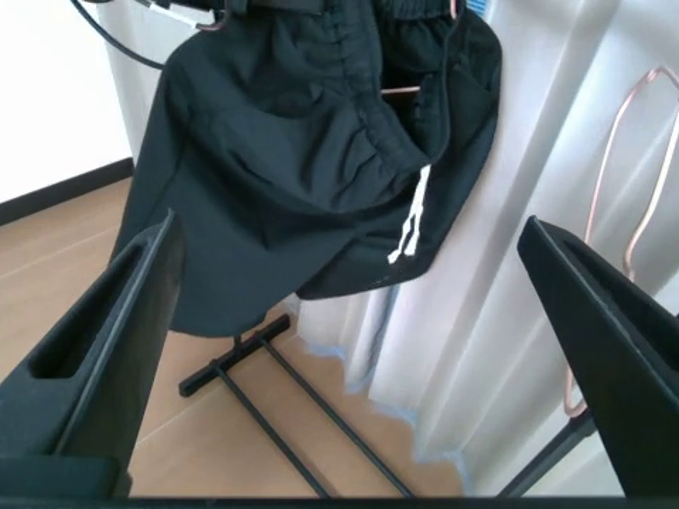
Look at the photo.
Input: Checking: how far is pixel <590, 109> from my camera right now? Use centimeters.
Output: Around 55.7 cm.
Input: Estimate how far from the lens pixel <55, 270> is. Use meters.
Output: I'd say 1.428 m.
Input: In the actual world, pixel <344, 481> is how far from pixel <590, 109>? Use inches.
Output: Best guess: 37.6 in.
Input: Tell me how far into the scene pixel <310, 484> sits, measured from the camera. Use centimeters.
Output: The depth is 108.5 cm.
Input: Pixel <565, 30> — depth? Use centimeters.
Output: Around 53.1 cm.
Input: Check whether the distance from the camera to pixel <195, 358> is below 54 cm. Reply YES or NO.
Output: NO
